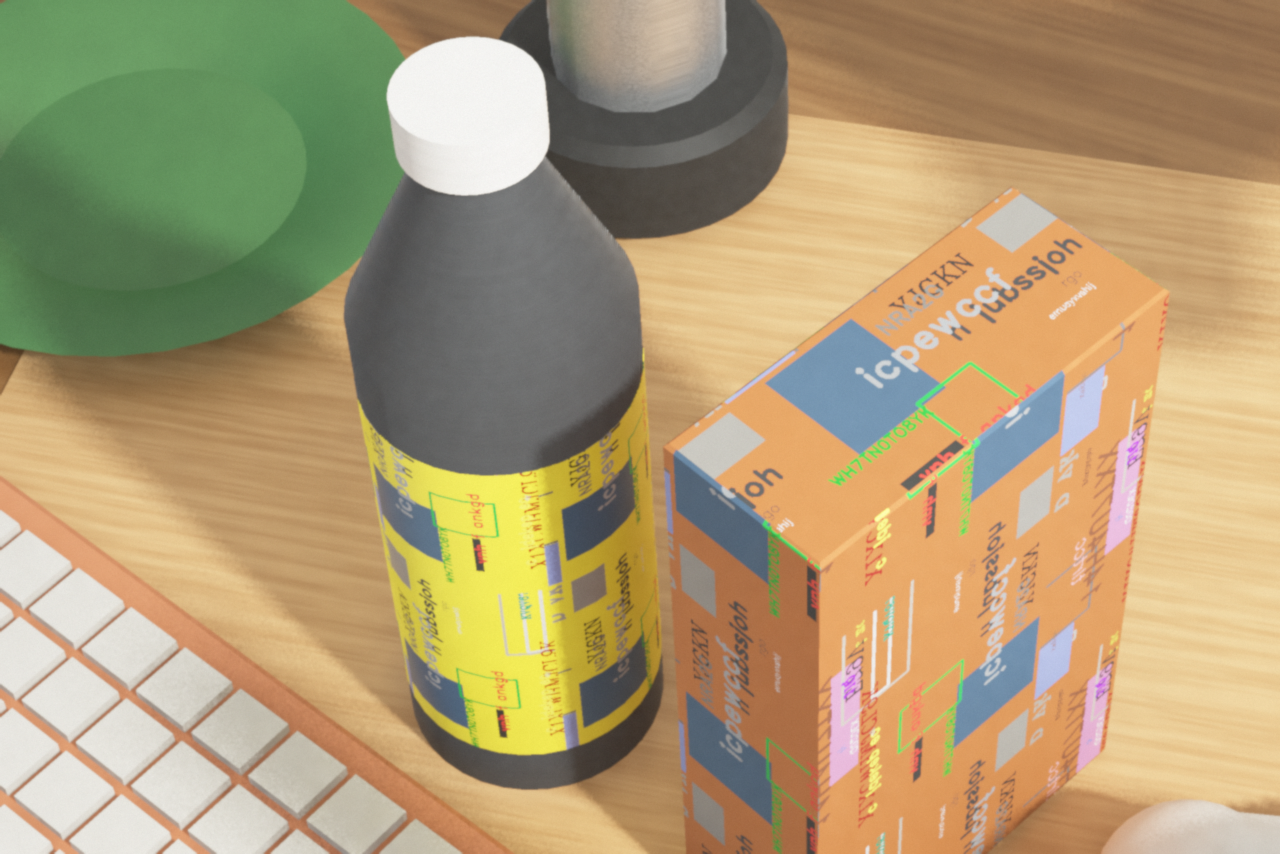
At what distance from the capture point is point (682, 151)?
76.5 centimetres

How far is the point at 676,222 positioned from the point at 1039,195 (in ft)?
0.33

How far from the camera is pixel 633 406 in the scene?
0.60 metres

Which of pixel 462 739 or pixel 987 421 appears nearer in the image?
pixel 987 421

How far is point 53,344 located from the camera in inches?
29.64

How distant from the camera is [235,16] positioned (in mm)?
840

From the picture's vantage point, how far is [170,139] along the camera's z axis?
0.82 m

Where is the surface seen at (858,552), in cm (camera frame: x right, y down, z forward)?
(4.0, 2.3, 52.2)

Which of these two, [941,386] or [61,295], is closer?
[941,386]

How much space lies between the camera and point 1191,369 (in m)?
0.75

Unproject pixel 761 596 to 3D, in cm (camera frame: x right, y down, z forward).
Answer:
(2.3, 3.2, 54.0)

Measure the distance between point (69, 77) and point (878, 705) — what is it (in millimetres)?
375

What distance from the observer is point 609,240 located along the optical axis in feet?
1.93

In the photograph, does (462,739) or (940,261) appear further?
(462,739)

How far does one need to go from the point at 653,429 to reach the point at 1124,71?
18.9 centimetres

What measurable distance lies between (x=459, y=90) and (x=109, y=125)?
301 mm

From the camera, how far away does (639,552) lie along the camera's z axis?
2.081ft
